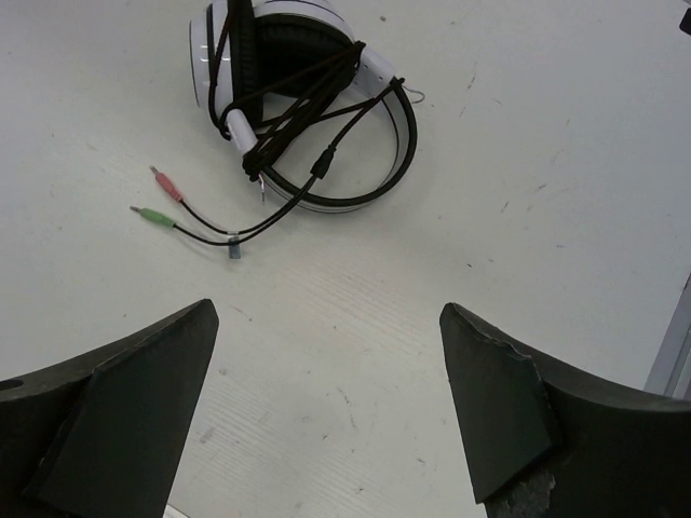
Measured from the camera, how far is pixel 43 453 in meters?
0.065

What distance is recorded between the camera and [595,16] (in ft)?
1.486

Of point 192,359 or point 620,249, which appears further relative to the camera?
point 620,249

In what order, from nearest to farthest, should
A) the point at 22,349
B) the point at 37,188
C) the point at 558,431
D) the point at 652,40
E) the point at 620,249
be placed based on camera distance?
the point at 558,431, the point at 22,349, the point at 37,188, the point at 620,249, the point at 652,40

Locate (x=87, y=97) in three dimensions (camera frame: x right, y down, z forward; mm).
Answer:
(-240, -156, 389)

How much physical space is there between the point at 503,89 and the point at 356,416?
34.8cm

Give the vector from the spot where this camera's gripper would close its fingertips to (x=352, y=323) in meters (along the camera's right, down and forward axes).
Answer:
(0.012, 0.034, 0.219)

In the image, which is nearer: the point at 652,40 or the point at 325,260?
the point at 325,260

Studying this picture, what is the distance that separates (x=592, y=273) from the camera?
39.5cm

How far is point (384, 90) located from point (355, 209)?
0.110 m

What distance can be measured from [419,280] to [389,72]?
18.2 cm

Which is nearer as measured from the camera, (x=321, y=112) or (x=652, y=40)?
(x=321, y=112)

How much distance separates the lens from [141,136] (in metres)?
0.386

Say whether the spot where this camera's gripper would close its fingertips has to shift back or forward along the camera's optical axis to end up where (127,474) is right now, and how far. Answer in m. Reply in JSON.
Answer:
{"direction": "back", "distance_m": 0.059}

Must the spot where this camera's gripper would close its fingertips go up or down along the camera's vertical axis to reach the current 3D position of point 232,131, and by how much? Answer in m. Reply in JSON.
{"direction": "up", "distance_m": 0.123}

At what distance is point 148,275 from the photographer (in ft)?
1.188

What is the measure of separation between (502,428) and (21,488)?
0.090m

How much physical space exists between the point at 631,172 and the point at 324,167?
315 mm

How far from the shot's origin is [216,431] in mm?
342

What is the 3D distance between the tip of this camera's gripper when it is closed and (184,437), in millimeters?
59

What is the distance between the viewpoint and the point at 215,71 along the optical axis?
0.312 metres

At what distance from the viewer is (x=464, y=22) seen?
1.437 ft

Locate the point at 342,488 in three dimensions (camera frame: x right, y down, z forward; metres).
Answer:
(-0.002, 0.181, 0.342)

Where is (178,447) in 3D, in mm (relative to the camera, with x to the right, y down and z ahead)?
(-47, 51, 118)

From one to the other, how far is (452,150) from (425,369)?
0.209m

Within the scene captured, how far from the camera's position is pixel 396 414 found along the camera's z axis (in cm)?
35.6

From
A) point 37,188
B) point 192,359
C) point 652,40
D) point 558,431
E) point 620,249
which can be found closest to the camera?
point 558,431
